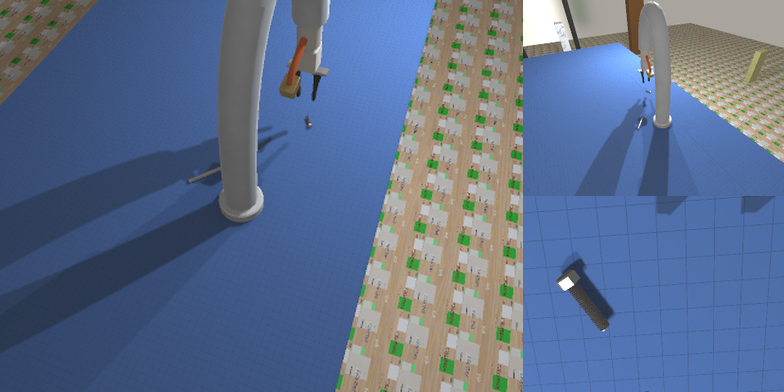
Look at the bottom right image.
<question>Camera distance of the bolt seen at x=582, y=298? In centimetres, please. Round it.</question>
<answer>16 centimeters</answer>
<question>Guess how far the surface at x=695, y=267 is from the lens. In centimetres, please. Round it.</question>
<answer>17 centimeters</answer>
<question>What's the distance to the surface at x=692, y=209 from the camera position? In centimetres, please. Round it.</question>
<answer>15 centimeters</answer>
